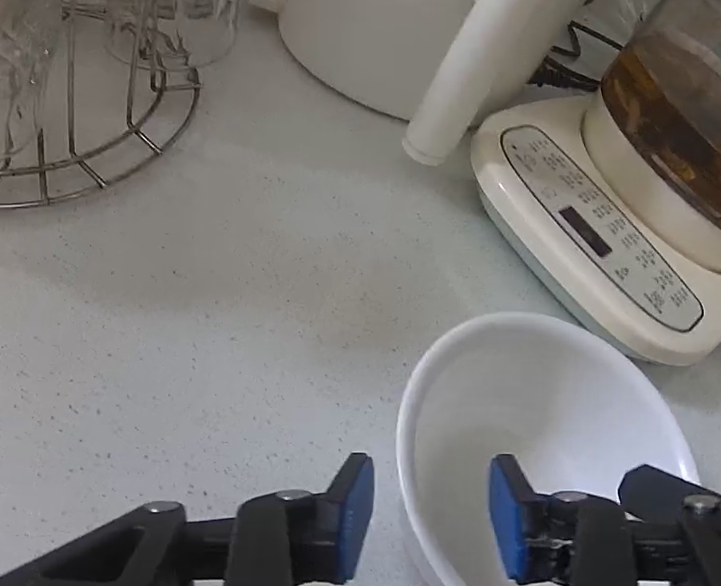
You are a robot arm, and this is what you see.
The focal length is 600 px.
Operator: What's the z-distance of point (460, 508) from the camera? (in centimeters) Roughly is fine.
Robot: Close to 20 centimeters.
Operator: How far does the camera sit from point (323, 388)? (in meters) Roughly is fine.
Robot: Point (323, 388) sits about 0.22 meters away.
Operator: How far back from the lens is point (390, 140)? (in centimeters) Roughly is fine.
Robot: Around 32 centimeters.
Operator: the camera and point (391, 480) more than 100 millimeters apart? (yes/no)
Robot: Yes.
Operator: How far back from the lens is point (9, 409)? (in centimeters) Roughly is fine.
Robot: Point (9, 409) sits about 17 centimeters away.
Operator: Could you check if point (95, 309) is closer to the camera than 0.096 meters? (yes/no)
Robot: No.
